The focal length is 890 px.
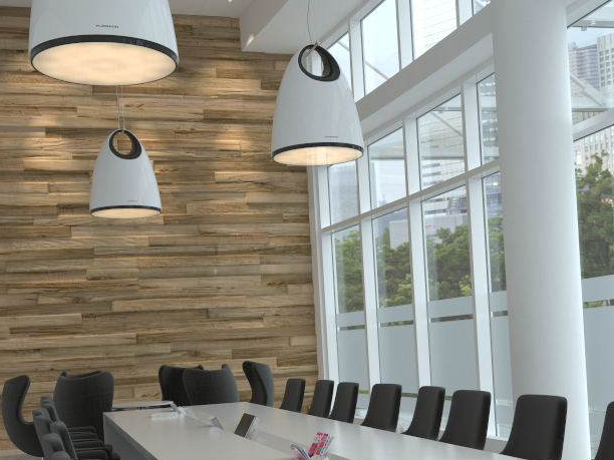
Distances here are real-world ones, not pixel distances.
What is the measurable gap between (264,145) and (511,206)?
7.54m

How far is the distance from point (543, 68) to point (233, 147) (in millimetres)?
7612

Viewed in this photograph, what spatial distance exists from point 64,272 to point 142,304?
1.27 m

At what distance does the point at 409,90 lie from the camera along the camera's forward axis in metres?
10.9

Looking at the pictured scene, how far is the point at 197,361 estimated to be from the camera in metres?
14.1

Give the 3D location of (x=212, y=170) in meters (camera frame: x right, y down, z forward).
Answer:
(-1.52, -0.94, 14.64)

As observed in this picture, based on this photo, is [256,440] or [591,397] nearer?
[256,440]

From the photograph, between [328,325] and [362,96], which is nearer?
[362,96]

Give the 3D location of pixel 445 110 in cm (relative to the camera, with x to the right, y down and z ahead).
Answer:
(171, -145, 1112)

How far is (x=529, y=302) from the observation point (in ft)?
25.1

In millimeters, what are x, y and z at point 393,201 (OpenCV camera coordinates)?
(1178, -376, 12156)

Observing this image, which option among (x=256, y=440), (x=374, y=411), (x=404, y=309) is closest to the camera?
(x=256, y=440)

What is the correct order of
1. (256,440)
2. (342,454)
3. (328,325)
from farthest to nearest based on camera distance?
(328,325) → (256,440) → (342,454)

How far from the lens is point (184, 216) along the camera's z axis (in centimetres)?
1438

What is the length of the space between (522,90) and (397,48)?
15.7 feet

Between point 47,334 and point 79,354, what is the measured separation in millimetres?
561

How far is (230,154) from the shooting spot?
580 inches

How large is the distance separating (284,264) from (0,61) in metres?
5.27

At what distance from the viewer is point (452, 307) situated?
10.9 m

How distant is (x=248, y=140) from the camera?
14846 millimetres

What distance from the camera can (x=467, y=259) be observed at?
1059cm

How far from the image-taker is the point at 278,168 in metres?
14.9

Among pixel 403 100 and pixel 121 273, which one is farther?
pixel 121 273
